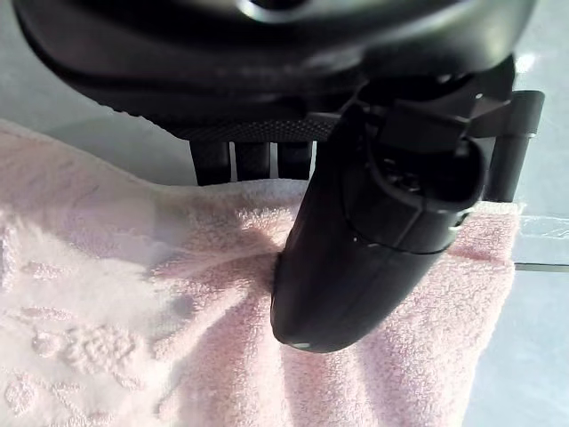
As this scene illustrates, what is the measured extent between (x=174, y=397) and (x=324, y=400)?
2.73 inches

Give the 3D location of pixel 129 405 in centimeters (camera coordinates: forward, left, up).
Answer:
(13.5, 8.2, -8.7)

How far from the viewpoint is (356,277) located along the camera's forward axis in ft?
0.217

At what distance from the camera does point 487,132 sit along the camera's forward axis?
6.40 inches

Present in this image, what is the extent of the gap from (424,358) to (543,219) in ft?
0.578

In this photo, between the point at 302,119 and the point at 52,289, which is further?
the point at 52,289

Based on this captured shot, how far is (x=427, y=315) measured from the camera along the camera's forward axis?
11.9cm

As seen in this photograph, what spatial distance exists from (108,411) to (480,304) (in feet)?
0.599

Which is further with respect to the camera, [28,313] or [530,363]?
[530,363]

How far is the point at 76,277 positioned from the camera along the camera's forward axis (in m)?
0.127

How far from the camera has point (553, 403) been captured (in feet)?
0.823

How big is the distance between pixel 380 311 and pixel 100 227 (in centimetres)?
12.3

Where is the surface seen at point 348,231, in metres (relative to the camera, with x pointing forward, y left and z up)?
(0.061, -0.011, -0.001)

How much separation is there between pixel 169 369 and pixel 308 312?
0.291 ft

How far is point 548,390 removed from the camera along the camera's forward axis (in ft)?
0.809

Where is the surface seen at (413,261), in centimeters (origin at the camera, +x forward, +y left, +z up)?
(6.0, -2.5, -0.8)

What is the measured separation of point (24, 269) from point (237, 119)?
5.45 inches

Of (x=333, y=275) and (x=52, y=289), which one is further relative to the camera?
(x=52, y=289)

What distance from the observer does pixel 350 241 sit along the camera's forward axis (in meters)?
0.062

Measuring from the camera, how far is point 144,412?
0.439 feet

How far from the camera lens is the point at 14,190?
13.1 cm

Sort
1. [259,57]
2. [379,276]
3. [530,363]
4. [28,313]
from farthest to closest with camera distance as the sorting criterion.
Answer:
1. [530,363]
2. [28,313]
3. [379,276]
4. [259,57]

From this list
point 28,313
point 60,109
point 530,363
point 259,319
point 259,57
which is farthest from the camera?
point 530,363
